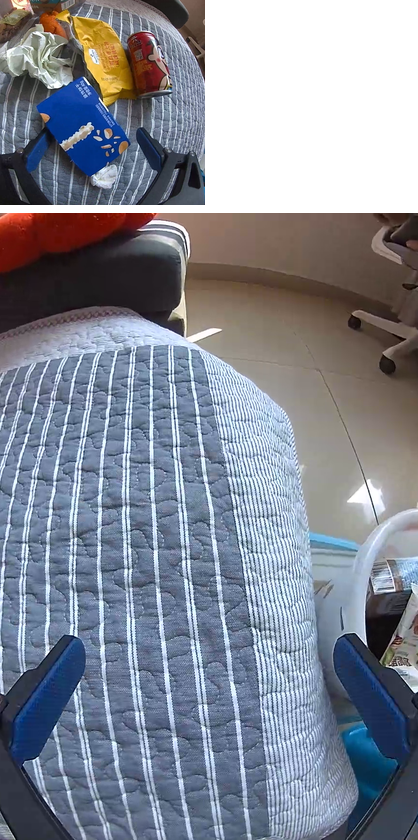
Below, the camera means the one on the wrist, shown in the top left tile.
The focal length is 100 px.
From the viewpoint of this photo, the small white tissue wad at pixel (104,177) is 9.7cm away.
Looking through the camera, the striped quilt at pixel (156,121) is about 14.2cm away.
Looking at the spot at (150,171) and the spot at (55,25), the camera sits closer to the spot at (55,25).
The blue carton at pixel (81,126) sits 9.2cm from the camera.
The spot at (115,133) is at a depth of 10.0cm.
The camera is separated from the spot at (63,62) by 10.7cm.
